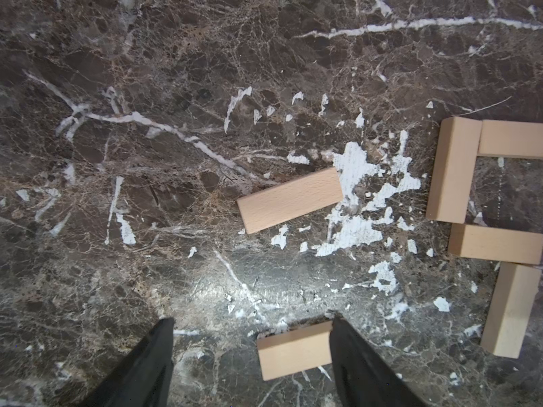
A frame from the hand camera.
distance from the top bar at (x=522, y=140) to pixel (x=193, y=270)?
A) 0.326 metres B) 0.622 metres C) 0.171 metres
A
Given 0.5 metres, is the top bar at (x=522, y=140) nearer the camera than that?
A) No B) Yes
B
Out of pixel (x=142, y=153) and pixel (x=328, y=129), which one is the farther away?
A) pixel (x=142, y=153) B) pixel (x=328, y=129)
B
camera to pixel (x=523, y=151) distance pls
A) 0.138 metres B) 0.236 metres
B
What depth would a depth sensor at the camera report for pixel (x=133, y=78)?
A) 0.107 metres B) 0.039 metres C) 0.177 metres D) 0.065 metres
C
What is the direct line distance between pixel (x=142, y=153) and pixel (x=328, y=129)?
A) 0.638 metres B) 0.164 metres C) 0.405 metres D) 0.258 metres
B
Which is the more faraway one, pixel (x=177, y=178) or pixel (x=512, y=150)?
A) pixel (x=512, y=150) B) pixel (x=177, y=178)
A
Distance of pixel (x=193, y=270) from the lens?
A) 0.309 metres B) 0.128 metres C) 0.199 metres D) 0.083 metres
C
